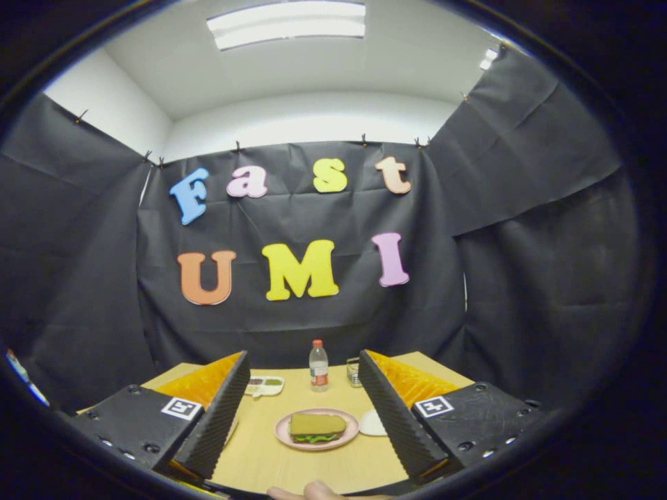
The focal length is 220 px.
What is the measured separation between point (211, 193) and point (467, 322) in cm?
165.0

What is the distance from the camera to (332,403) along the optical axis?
0.55 m

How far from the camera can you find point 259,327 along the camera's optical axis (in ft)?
3.18

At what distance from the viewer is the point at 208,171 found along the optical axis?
1.10 metres

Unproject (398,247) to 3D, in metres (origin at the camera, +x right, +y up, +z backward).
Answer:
(0.345, 0.016, -1.154)

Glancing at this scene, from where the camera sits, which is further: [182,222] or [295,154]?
[295,154]

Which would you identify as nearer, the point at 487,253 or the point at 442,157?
the point at 487,253

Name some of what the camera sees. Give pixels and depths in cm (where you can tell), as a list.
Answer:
- flat white tray (266, 385): 64.1 cm
- round pink plate (284, 432)
- counter (269, 465)
- small white rounded dish (372, 423)
- small clear glass-like container (352, 371)
- upright clear plastic bottle (317, 365)

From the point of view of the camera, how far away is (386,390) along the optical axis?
0.297ft

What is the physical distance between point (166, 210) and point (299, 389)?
1.24 metres

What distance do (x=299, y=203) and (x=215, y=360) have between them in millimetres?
1035

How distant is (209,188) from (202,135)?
902 mm

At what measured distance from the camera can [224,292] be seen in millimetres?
973

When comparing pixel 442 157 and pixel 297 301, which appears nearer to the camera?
pixel 297 301

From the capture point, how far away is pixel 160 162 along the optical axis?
1.05 metres

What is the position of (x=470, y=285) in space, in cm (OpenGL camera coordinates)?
(75.7, -21.2, -104.8)

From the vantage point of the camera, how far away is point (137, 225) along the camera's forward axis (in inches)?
34.63

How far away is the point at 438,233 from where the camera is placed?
1160 millimetres
